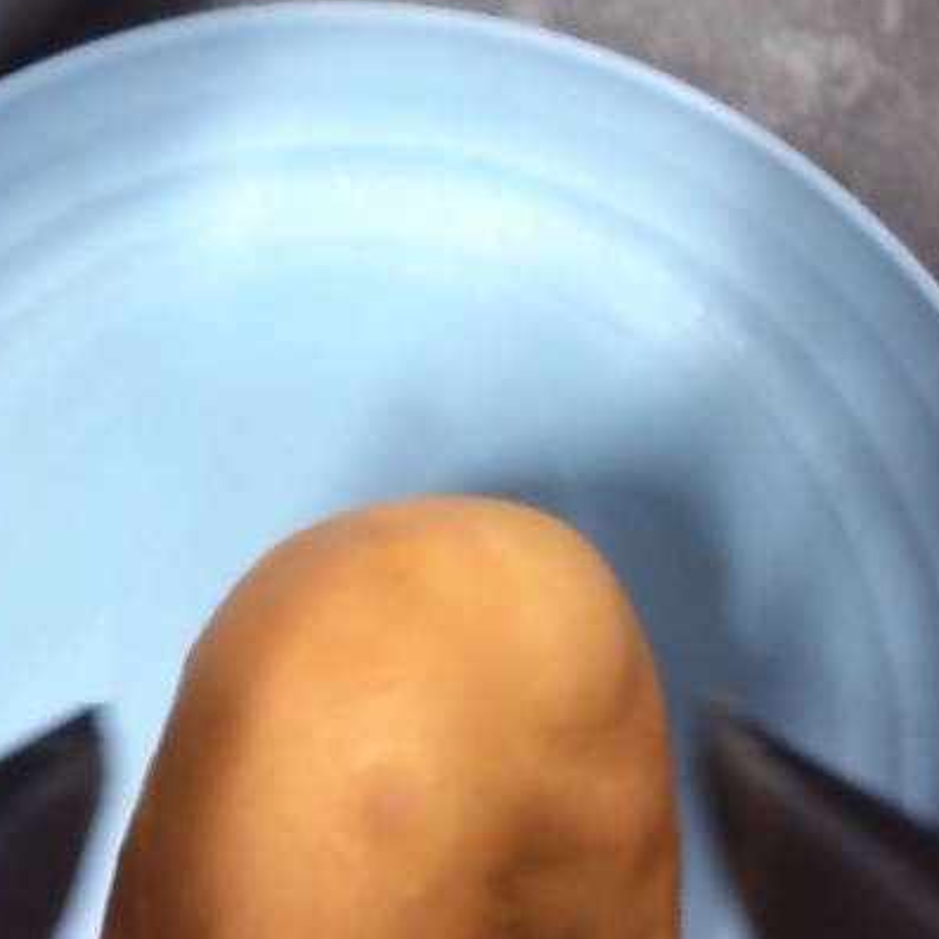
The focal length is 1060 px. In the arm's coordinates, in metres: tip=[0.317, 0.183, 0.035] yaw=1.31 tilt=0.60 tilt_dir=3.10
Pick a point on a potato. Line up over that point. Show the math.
Potato: pixel (400, 791)
Where the gripper would land: (405, 732)
Offset right in the image ≈ 0.005 m
Offset up in the image ≈ -0.006 m
Image right, in the arm's axes = (cos(yaw), sin(yaw)) = (cos(1.31), sin(1.31)) = (0.258, 0.966)
Image up, in the arm's axes = (-sin(yaw), cos(yaw)) = (-0.966, 0.258)
Move = offset right · image right + offset up · image up = 0.005 · (0.258, 0.966) + (-0.006) · (-0.966, 0.258) = (0.007, 0.003) m
New position = tip + move = (0.317, 0.183) + (0.007, 0.003) = (0.324, 0.186) m
Length of the move = √(0.007² + 0.003²) = 0.008 m
Lined up already (within 0.02 m)? 0.008 < 0.02, so yes
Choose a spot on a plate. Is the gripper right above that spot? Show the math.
Plate: pixel (107, 318)
Where the gripper would land: (405, 732)
Offset right in the image ≈ -0.050 m
Offset up in the image ≈ 0.064 m
Image right, in the arm's axes = (cos(yaw), sin(yaw)) = (cos(1.31), sin(1.31)) = (0.258, 0.966)
Image up, in the arm's axes = (-sin(yaw), cos(yaw)) = (-0.966, 0.258)
Move = offset right · image right + offset up · image up = -0.050 · (0.258, 0.966) + 0.064 · (-0.966, 0.258) = (-0.075, -0.032) m
New position = tip + move = (0.317, 0.183) + (-0.075, -0.032) = (0.242, 0.151) m
Length of the move = √((-0.075)² + (-0.032)²) = 0.082 m
Lined up (within 0.02 m)? 0.082 ≥ 0.02, so no
